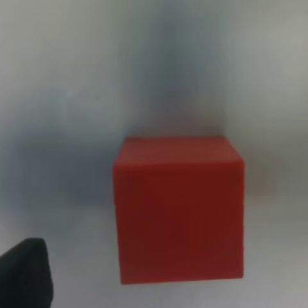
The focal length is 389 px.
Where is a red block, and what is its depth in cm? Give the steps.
Pixel: (178, 208)
Opposite edges: (115, 210), (243, 209)
Size in pixels = √((243 − 115)² + (210 − 209)²) = 128 px
Actual size ≈ 4.2 cm
Distance from the camera = focal length × actual size / size in pixels = 389 × 4.2 / 128 = 12.8 cm
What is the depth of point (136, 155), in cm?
13.8
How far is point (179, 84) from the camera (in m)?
0.162
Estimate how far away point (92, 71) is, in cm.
15.9
